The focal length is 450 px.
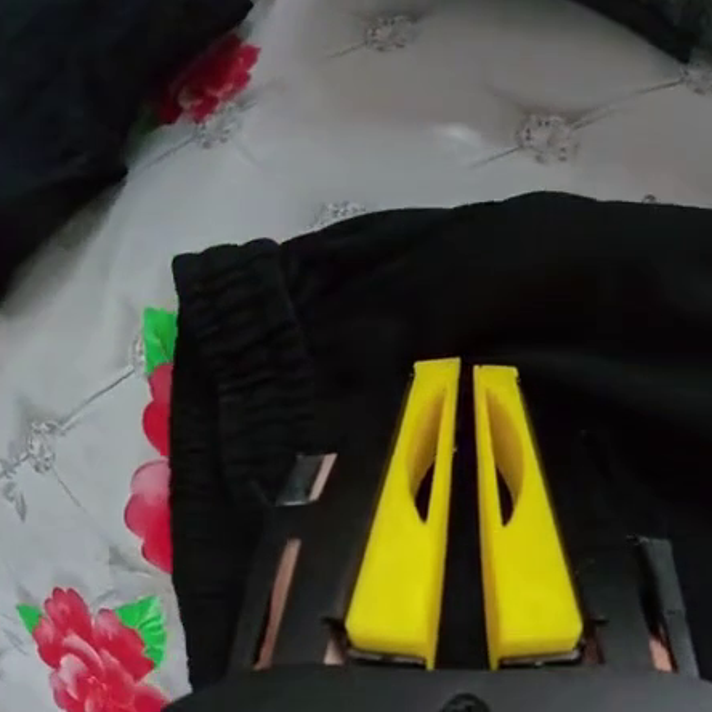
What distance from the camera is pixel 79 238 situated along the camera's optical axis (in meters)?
0.288

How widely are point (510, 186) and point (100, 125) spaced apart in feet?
0.802

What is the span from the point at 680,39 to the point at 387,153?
0.658ft

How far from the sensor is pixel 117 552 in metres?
0.254

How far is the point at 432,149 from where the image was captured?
0.771ft

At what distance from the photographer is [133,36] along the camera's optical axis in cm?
21.8

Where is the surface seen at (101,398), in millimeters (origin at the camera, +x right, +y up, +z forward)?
(-161, -25, 266)

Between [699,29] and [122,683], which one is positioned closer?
[699,29]

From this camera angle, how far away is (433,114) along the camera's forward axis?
9.36 inches

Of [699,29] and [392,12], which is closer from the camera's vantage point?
[699,29]

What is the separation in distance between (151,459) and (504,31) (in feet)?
1.109

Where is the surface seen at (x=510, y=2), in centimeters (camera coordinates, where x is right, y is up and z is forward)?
(8.9, 24.1, 23.8)

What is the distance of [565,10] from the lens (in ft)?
0.752

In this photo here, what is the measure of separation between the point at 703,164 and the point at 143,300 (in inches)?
13.57

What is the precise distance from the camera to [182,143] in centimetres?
27.6

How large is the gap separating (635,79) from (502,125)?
0.098 meters

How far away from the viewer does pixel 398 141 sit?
240 millimetres

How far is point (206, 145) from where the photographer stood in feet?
0.888

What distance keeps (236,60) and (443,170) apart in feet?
0.579

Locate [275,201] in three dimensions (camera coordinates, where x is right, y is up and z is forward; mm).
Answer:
(-49, 87, 252)
